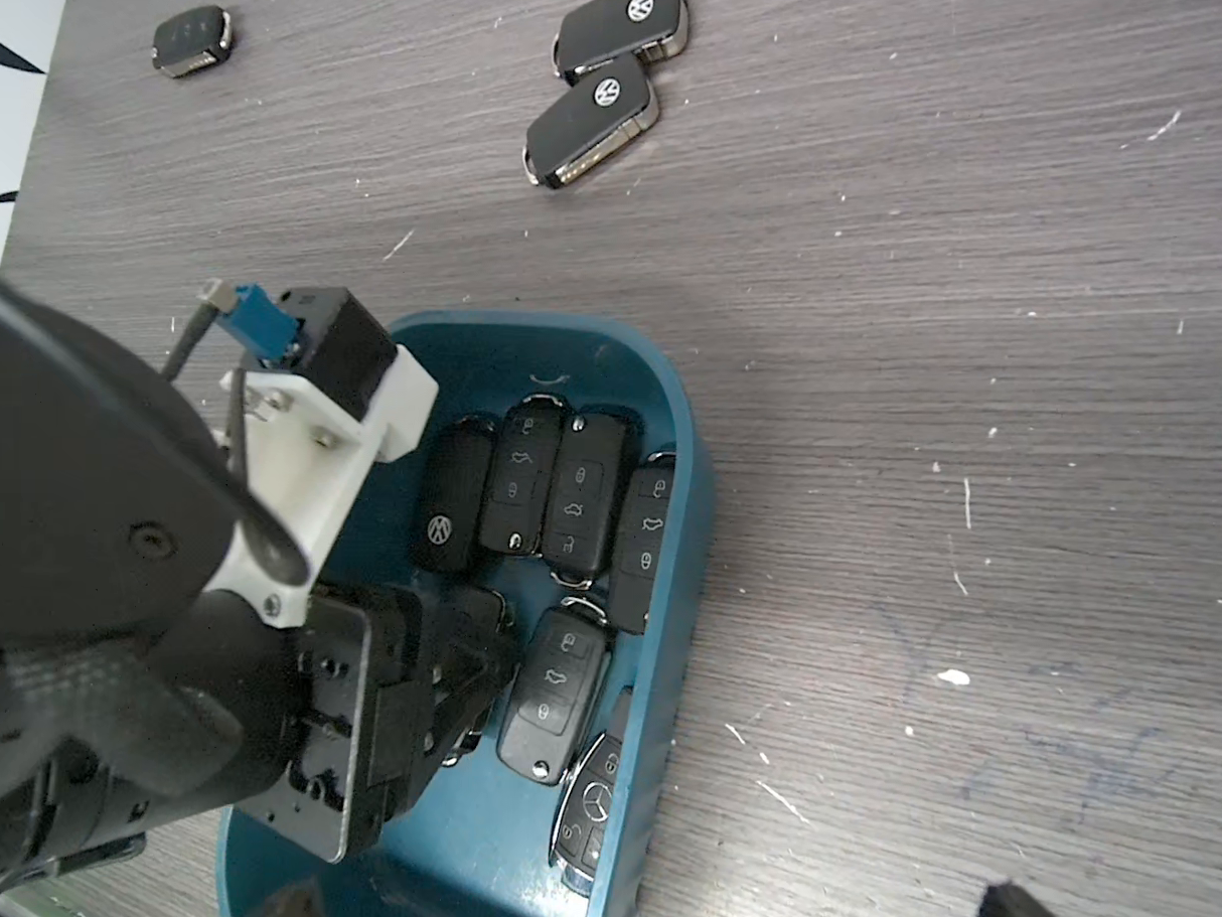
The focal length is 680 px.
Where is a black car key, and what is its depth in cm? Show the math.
Position in the image: (532, 423)
Endpoints: (506, 552), (536, 395)
Apparent span = sqrt((536 - 506)^2 + (552 - 395)^2) = 160 px
True span: about 6.4 cm
Distance = focal length * true span / apparent span = 680 * 6.4 / 160 = 27.2 cm
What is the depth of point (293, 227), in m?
0.415
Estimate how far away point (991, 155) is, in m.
0.252
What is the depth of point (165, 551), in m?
0.114
